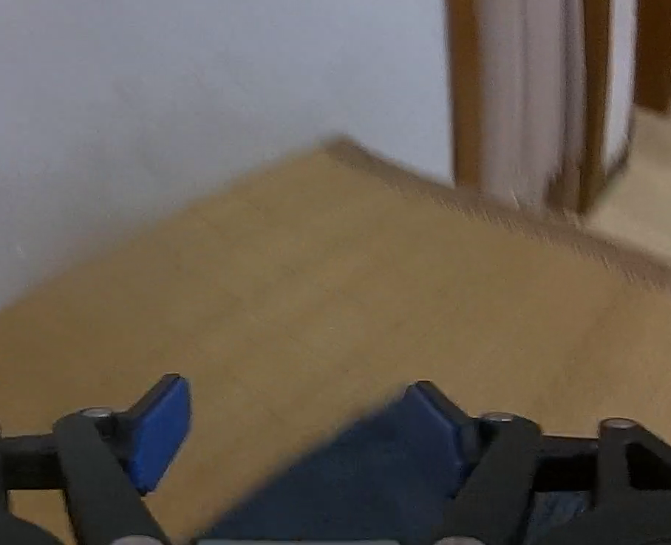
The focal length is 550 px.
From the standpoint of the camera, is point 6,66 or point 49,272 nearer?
point 6,66

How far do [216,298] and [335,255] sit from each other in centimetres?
12.7

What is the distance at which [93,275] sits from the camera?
1.784 feet

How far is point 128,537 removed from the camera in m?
0.06

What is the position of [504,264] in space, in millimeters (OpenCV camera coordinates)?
(165, -7, 524)

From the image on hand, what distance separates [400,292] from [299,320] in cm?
9.6

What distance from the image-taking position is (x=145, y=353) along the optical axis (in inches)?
18.24

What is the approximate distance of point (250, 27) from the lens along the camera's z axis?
1.819ft

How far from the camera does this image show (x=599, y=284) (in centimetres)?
48.1

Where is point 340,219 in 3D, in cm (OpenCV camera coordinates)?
(0.5, -5.8, 60.8)

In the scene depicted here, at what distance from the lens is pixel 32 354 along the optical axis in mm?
455

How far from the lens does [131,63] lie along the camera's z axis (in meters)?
0.47

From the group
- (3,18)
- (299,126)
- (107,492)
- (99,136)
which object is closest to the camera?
(107,492)

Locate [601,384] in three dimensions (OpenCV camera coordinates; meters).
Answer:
(0.210, 0.089, 0.395)

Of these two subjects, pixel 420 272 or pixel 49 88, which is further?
pixel 420 272

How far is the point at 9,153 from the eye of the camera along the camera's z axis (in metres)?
0.42

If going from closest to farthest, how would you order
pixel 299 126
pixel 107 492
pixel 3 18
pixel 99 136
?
pixel 107 492 < pixel 3 18 < pixel 99 136 < pixel 299 126

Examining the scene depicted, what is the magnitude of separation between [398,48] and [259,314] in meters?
0.46

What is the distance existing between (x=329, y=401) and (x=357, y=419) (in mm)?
29

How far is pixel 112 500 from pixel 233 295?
1.491 feet

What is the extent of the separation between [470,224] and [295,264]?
192 mm

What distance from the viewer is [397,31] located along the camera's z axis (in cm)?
72.3

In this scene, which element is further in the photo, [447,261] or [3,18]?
[447,261]
